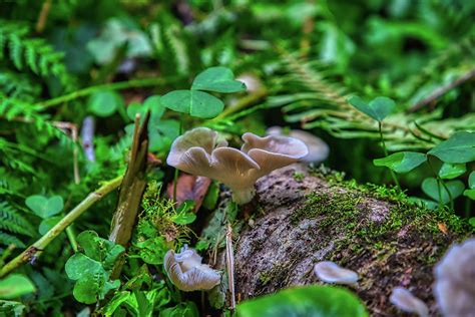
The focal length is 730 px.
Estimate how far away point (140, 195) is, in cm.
28.3
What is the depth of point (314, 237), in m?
0.258
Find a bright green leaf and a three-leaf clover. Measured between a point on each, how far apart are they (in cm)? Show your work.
Bright green leaf: at (193, 103), depth ≈ 27.5 cm
Three-leaf clover: at (203, 98), depth ≈ 27.9 cm
Gap across the image ≈ 0.4 cm
Depth gap = 27.9 - 27.5 = 0.4 cm
Distance = √(gap across the image² + depth gap²) = √(0.4² + 0.4²) = 0.6 cm
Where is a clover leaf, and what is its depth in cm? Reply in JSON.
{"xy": [217, 80], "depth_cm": 28.9}
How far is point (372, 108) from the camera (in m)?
0.296
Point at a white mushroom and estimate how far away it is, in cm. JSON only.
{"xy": [233, 160], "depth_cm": 26.0}
